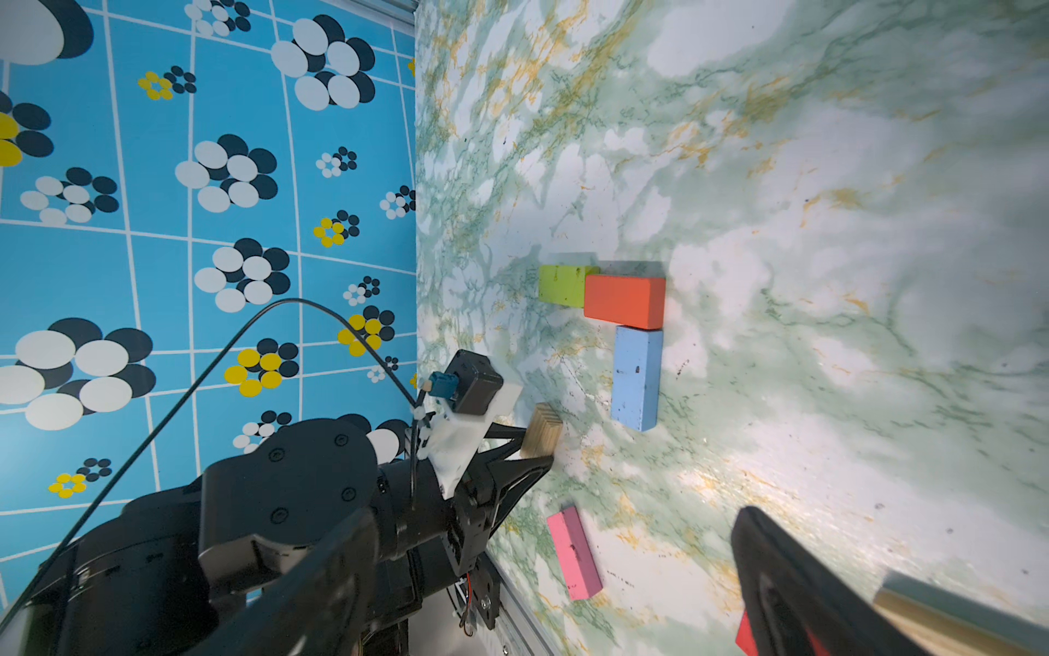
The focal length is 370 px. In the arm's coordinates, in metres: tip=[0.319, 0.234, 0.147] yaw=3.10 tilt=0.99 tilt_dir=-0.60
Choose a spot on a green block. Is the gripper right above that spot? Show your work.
Green block: pixel (563, 285)
Where the gripper would land: (768, 433)
Error right in the image ≈ -0.134 m
Error up in the image ≈ 0.075 m
Image right, in the arm's axes = (cos(yaw), sin(yaw)) = (cos(3.10), sin(3.10)) = (-0.999, 0.042)
Image up, in the arm's axes = (-sin(yaw), cos(yaw)) = (-0.042, -0.999)
Move = error right · image right + error up · image up = -0.134 · (-0.999, 0.042) + 0.075 · (-0.042, -0.999) = (0.131, -0.081) m
New position = tip + move = (0.319, 0.234) + (0.131, -0.081) = (0.450, 0.153) m
Distance to move = √(0.131² + (-0.081)²) = 0.154 m
Lined up (within 0.02 m)? 0.154 ≥ 0.02, so no
